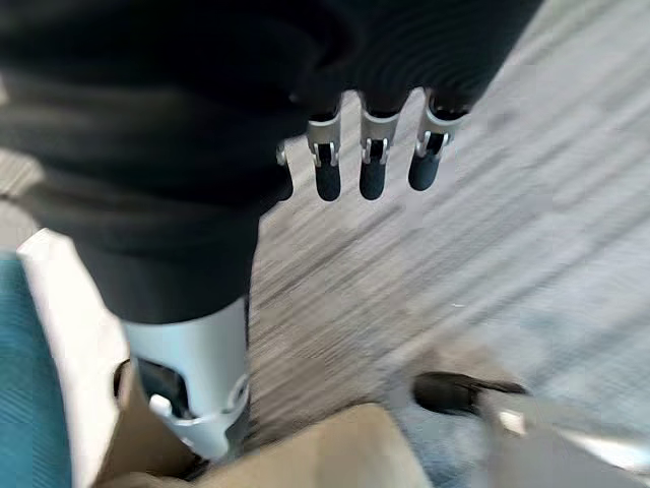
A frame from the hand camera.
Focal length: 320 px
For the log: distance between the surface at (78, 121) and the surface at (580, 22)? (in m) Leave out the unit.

0.966

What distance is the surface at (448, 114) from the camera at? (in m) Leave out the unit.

0.112

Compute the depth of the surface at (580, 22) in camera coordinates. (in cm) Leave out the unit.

64.9

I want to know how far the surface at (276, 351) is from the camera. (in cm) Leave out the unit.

72.1

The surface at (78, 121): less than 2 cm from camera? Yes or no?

No

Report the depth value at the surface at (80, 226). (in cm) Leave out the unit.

4.9

